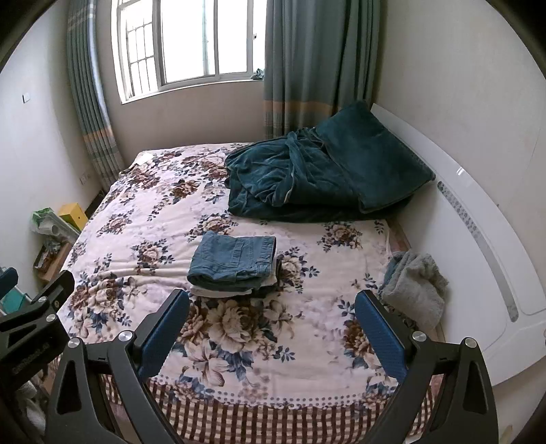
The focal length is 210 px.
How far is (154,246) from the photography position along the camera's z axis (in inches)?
32.62

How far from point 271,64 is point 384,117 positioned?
0.878 meters

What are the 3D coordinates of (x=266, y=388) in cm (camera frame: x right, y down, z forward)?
(-1.3, 45.3, 48.8)

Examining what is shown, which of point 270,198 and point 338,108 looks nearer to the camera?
point 270,198

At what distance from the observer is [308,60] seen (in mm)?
1131

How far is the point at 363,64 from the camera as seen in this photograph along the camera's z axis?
3.544ft

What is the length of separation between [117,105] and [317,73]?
1.807 metres

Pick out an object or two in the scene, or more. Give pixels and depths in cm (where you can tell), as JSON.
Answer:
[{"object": "grey towel", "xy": [416, 283], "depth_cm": 60.8}, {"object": "white headboard", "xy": [478, 218]}, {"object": "dark teal blanket", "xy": [317, 178], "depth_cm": 92.3}]

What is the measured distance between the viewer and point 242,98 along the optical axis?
56.86 inches

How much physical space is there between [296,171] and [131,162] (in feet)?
6.130

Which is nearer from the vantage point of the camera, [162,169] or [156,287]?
[156,287]

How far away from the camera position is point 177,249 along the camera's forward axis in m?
0.827

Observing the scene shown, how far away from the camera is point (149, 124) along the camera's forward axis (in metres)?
1.529

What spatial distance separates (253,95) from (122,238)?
138.4cm

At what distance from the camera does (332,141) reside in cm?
104.9

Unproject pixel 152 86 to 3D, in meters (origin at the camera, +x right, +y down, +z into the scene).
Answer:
(-1.144, -1.392, 1.436)

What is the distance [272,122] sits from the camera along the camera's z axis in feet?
4.968

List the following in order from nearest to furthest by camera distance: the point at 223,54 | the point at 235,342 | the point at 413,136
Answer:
the point at 235,342 < the point at 413,136 < the point at 223,54
